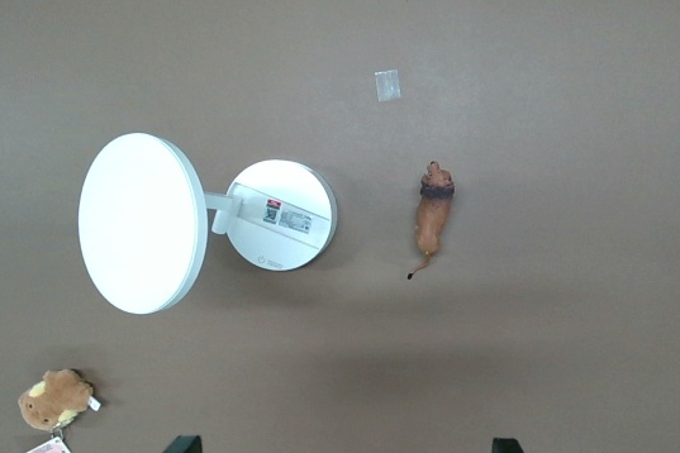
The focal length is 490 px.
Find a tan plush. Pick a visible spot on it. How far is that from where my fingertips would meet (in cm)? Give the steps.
Where the fingertips would meet: at (349, 449), depth ≈ 16.4 cm
Tan plush: at (51, 404), depth ≈ 56.6 cm
Ahead = object depth - fingertip depth = 56.6 - 16.4 = 40.2 cm
Right of the fingertips ≈ -37.2 cm
Down from the fingertips ≈ 10.2 cm
Straight-line distance = √(ahead² + right² + down²) = √(40.2² + (-37.2)² + 10.2²) = 55.7 cm
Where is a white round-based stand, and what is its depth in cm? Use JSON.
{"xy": [143, 206], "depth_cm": 31.1}
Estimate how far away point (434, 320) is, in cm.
55.3
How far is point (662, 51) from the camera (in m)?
0.491
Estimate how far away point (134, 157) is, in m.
0.311
